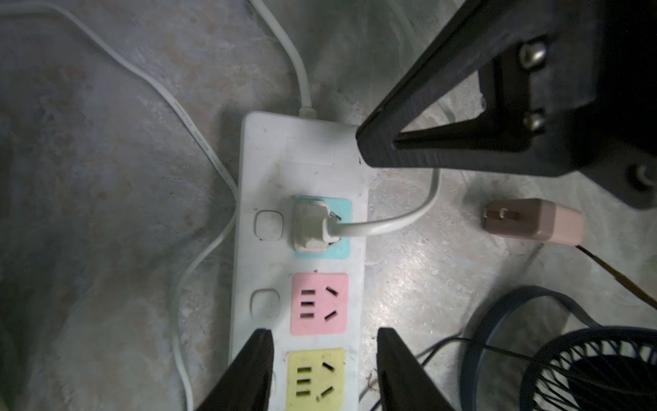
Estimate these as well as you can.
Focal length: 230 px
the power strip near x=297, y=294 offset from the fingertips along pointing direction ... 0.04 metres
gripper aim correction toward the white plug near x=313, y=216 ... 0.01 metres to the left; 0.03 metres up
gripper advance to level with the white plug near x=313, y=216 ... 0.04 metres
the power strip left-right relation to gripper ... left
